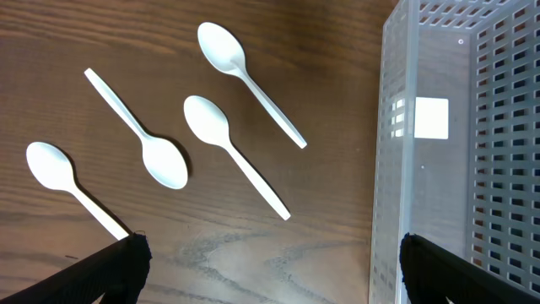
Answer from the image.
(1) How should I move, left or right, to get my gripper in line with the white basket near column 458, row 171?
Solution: right
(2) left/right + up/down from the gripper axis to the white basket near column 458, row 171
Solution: right: 0.206 m; down: 0.079 m
